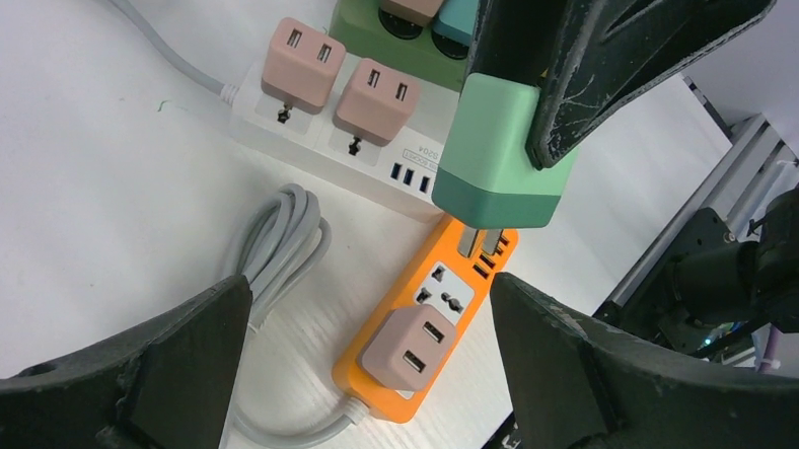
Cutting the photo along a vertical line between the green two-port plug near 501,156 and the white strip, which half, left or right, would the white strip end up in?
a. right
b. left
b.

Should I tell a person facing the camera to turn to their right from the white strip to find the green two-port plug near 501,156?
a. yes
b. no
b.

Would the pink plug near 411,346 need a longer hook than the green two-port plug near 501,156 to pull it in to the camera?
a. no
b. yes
b.

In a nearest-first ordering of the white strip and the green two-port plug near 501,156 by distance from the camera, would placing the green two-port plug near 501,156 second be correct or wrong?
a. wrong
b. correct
a.

